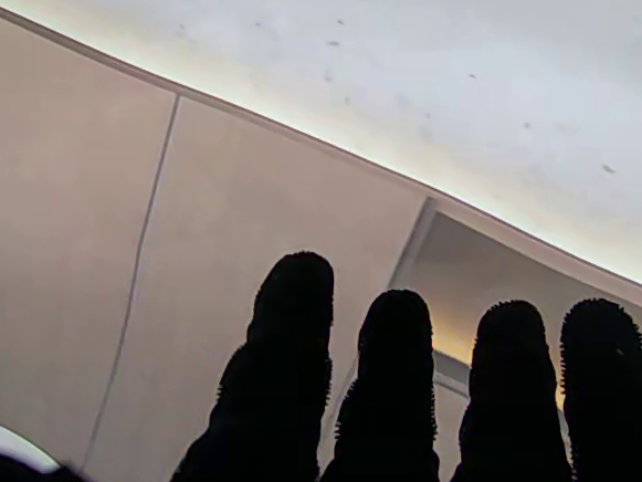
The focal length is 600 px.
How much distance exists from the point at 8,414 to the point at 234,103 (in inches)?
16.49

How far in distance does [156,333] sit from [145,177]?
15.3 cm

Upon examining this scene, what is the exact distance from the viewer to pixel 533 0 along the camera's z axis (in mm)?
456

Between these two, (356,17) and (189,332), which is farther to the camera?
(189,332)

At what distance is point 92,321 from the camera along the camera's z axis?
2.021 ft

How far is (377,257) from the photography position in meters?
0.524

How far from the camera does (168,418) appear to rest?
2.006 ft

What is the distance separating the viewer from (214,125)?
54.5 centimetres

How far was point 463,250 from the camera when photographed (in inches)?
19.77

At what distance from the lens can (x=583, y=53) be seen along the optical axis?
1.477 feet

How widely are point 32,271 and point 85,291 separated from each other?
0.062 metres

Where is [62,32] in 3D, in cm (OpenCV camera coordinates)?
(-24.5, -19.8, 57.0)

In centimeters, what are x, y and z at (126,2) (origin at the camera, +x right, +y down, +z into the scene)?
(-17.8, -21.9, 54.8)

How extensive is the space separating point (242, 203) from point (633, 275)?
0.334 metres

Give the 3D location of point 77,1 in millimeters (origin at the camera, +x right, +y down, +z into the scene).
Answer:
(-228, -225, 561)

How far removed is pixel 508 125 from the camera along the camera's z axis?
47.0cm

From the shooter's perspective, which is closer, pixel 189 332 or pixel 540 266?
pixel 540 266

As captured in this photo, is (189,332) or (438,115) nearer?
(438,115)

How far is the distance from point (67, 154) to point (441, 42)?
371 millimetres

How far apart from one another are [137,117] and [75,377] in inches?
10.78

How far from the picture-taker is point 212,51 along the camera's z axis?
1.740 ft
